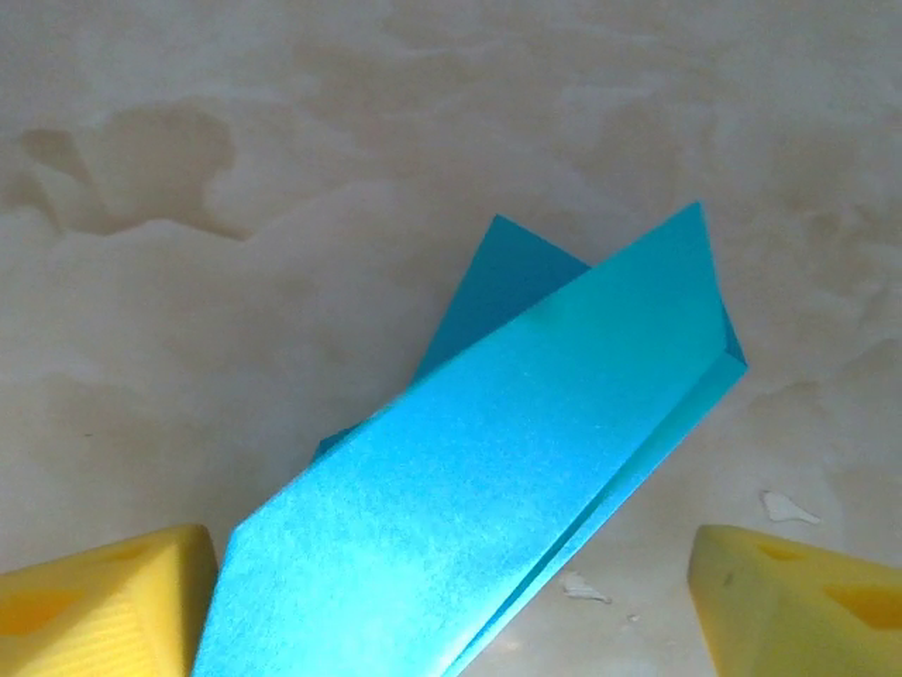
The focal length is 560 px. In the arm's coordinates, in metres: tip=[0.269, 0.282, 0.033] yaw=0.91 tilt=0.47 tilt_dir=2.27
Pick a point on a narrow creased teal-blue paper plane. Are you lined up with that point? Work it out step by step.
Narrow creased teal-blue paper plane: pixel (479, 480)
Spot straight below the gripper: (454, 554)
Offset right in the picture ~ 0.001 m
Offset up in the picture ~ 0.016 m
Picture right, in the arm's axes = (cos(yaw), sin(yaw)) = (cos(0.91), sin(0.91)) = (0.614, 0.790)
Picture up, in the arm's axes = (-sin(yaw), cos(yaw)) = (-0.790, 0.614)
Move = offset right * picture right + offset up * picture up = 0.001 * (0.614, 0.790) + 0.016 * (-0.790, 0.614) = (-0.012, 0.011) m
Goal = tip + move = (0.269, 0.282) + (-0.012, 0.011) = (0.257, 0.293) m
Length of the move = sqrt((-0.012)**2 + 0.011**2) = 0.016 m
Lined up (within 0.02 m)? 0.016 < 0.02, so yes
